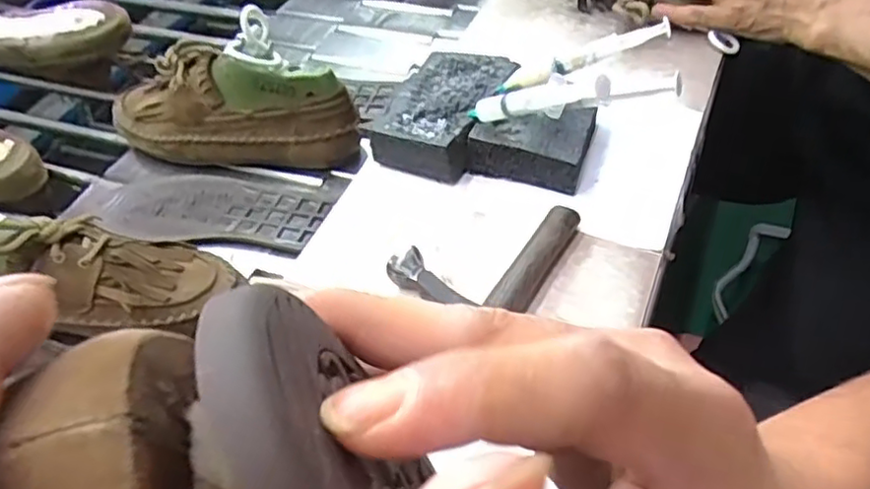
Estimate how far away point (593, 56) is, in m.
0.501
